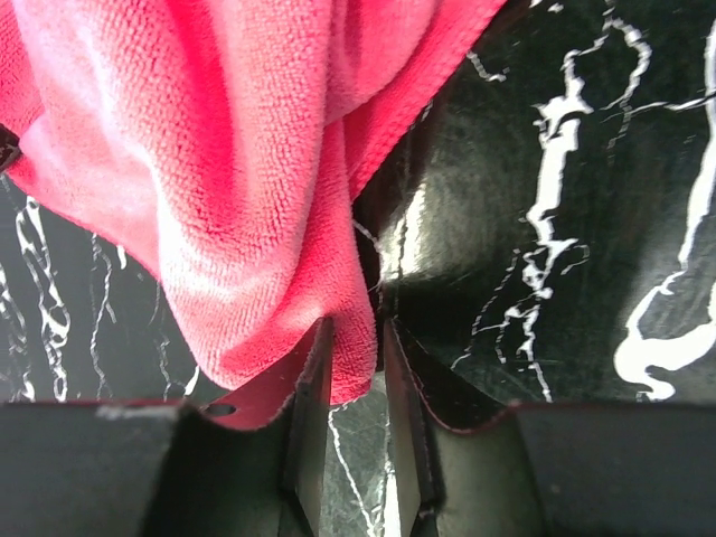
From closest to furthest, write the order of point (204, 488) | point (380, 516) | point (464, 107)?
point (204, 488)
point (464, 107)
point (380, 516)

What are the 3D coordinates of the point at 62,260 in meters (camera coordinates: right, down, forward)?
(-0.160, -0.007, 0.231)

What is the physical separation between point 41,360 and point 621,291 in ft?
0.99

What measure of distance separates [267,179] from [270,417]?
0.220ft

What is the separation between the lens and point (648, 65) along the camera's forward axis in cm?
10.7

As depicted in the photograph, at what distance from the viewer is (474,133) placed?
0.418 feet

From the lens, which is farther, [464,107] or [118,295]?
[118,295]

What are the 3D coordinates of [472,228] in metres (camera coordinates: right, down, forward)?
(0.034, -0.014, 0.133)

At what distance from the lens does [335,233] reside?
5.25 inches

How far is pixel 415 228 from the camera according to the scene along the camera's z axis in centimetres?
14.1

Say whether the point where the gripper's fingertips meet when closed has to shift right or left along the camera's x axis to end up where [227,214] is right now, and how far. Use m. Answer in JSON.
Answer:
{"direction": "left", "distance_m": 0.035}

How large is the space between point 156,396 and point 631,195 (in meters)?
0.22

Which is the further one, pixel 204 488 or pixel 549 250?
pixel 549 250

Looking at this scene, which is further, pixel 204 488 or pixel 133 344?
pixel 133 344

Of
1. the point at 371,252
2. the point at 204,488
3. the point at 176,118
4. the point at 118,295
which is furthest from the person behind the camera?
the point at 118,295

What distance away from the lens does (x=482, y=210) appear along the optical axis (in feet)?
0.43

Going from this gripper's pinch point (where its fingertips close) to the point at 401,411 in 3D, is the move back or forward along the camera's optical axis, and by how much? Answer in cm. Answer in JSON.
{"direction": "back", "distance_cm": 3.8}

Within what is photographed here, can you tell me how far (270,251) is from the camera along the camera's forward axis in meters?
0.12

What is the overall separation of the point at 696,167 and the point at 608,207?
0.82 inches

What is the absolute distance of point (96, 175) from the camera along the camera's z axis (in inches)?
6.24

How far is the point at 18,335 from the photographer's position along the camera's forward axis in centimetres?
26.7

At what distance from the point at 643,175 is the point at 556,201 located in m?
0.02

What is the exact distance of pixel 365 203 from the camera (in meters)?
0.15

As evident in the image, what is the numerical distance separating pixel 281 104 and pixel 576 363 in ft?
0.36

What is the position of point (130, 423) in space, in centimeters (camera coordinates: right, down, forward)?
(-1.8, 1.2, 3.4)

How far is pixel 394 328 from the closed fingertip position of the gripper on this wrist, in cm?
1.8

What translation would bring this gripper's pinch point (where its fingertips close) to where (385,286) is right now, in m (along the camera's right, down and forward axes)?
(0.010, -0.015, 0.001)
